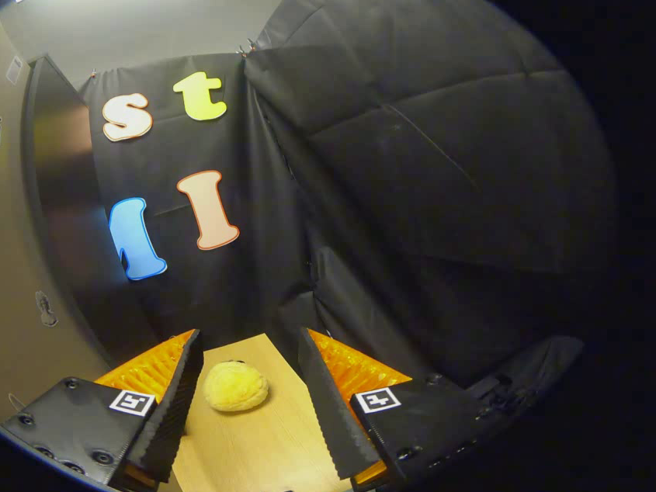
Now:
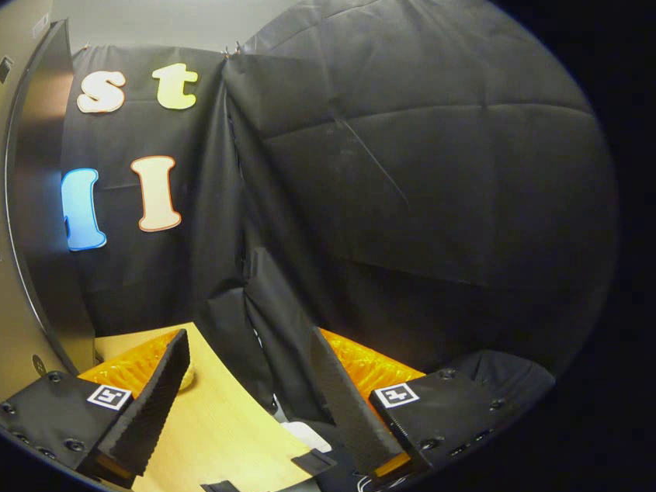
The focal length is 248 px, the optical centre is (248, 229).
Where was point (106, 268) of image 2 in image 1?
[171, 292]
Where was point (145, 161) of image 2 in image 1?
[190, 180]
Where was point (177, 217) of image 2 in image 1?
[234, 230]
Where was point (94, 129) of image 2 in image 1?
[129, 157]
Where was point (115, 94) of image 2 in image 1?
[140, 116]
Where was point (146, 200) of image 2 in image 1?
[199, 219]
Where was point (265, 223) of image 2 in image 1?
[328, 224]
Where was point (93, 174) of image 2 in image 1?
[140, 202]
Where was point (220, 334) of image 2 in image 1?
[293, 341]
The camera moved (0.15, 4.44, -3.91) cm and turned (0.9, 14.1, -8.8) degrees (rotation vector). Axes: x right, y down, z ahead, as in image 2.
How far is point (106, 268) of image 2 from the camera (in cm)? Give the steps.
Same point in image 1: (171, 292)
Lens distortion: too large to triangulate
Depth by eye: about 77.8 cm
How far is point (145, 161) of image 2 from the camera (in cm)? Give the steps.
Same point in image 1: (190, 180)
Lens distortion: too large to triangulate
Depth by eye: about 84.6 cm
